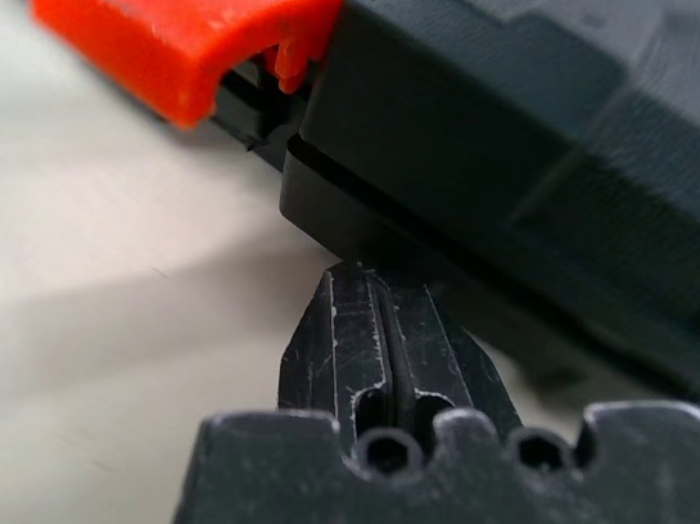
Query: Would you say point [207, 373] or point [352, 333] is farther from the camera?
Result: point [207, 373]
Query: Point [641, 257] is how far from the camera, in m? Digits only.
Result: 0.064
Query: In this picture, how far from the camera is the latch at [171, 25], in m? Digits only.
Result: 0.055
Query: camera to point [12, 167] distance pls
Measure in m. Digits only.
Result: 0.105
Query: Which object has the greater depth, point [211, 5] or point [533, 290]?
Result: point [533, 290]
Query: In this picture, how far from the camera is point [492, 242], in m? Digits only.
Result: 0.073
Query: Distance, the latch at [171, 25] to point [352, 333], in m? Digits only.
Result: 0.043
